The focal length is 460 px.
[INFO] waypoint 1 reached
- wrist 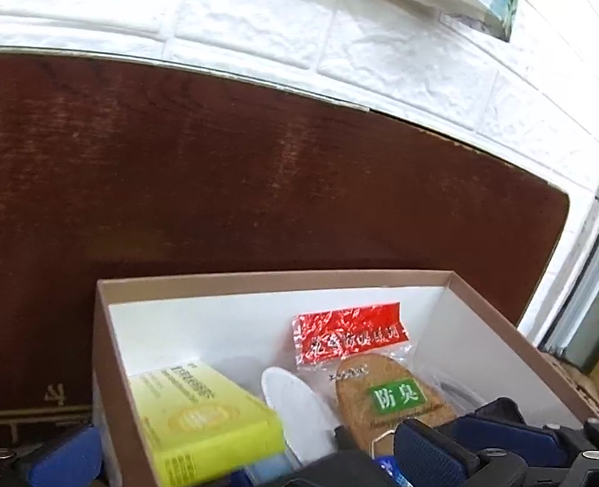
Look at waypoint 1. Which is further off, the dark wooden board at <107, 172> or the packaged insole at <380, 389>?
the packaged insole

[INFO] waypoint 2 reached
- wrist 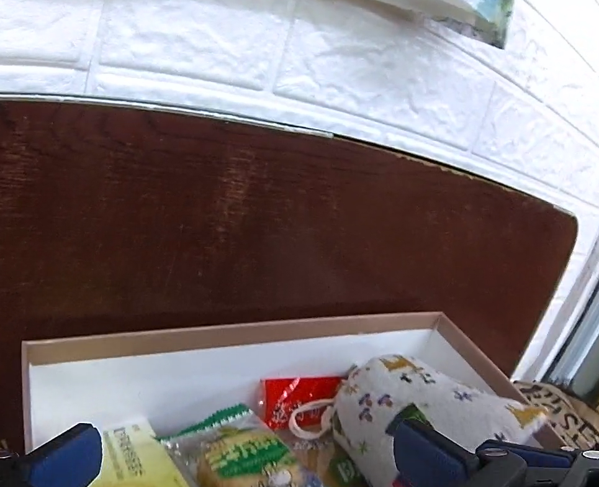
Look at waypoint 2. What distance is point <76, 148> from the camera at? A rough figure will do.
approx. 0.19 meters

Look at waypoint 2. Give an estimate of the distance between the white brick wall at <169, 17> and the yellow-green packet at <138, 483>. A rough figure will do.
approx. 0.23 meters

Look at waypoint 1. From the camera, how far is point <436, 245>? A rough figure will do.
approx. 0.39 meters

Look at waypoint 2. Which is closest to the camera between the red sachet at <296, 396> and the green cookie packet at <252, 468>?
the green cookie packet

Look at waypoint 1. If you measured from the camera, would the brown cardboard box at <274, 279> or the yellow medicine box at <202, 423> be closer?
the yellow medicine box

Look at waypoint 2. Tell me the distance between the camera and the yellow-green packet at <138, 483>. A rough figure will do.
approx. 0.18 meters

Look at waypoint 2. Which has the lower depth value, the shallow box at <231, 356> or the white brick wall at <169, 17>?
the white brick wall

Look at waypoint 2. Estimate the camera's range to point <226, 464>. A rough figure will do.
approx. 0.20 meters

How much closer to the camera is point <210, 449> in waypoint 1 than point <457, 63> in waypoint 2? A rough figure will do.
0.13 meters

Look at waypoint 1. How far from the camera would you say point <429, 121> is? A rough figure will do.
approx. 0.37 meters

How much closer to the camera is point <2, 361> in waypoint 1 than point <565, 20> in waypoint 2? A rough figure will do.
0.13 meters

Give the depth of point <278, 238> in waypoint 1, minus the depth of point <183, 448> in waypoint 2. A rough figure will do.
0.09 meters

